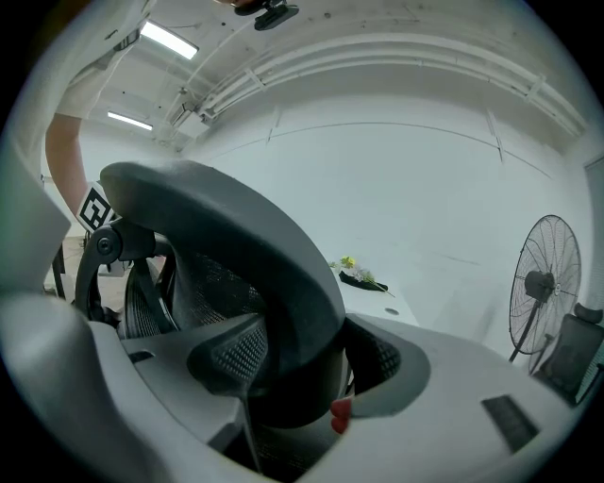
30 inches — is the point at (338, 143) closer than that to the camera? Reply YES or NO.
NO
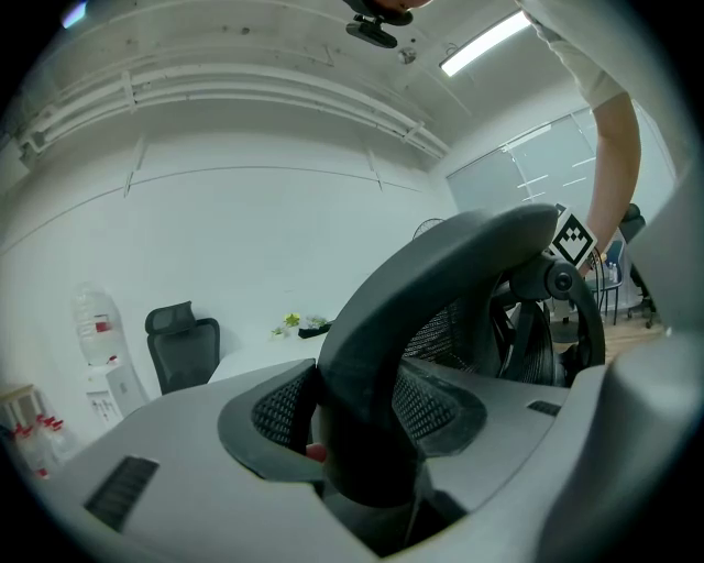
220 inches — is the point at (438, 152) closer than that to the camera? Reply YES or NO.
YES
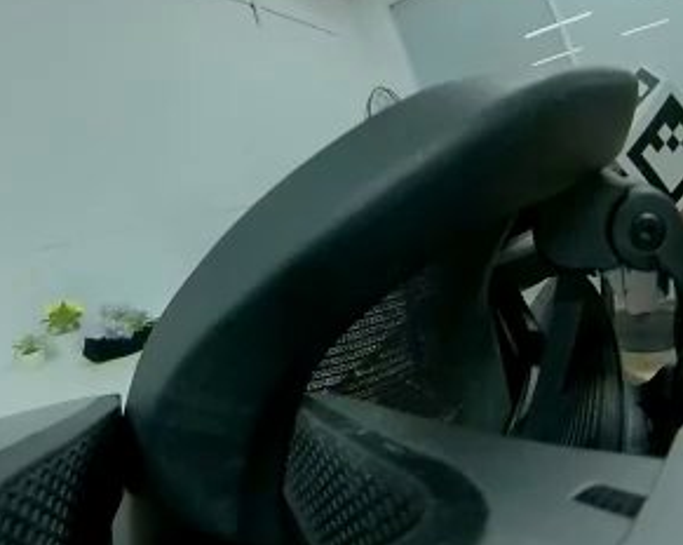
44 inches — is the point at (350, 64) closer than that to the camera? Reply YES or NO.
NO
